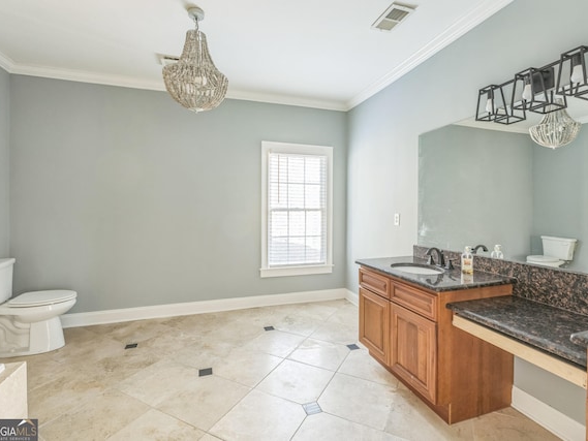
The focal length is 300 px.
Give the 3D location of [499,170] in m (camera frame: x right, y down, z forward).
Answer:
(1.38, -0.33, 1.95)

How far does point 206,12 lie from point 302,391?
2.80 m

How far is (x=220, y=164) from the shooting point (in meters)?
3.69

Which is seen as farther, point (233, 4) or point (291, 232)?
point (291, 232)

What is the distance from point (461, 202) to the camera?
228 cm

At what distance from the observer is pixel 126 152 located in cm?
340

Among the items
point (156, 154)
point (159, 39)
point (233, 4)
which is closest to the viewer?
point (233, 4)

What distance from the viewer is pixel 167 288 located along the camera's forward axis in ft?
11.7

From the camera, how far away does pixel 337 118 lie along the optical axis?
13.4ft

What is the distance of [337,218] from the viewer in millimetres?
4136

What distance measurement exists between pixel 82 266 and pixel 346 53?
350cm

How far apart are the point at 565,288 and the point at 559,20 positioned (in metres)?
1.47

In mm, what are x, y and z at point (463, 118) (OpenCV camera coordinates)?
(1301, -783, 2244)

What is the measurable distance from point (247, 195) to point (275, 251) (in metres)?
0.81

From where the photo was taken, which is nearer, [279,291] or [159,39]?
[159,39]

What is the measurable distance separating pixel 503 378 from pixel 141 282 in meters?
3.51

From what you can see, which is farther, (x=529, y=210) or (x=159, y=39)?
(x=159, y=39)

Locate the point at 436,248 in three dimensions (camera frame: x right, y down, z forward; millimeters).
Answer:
(1189, 232, 2443)

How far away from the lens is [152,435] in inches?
67.5

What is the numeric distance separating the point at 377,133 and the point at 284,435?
296cm

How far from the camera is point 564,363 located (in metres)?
1.16

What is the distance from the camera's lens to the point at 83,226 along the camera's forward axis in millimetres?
3302

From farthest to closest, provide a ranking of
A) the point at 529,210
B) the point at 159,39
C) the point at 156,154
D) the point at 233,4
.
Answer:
the point at 156,154 → the point at 159,39 → the point at 233,4 → the point at 529,210
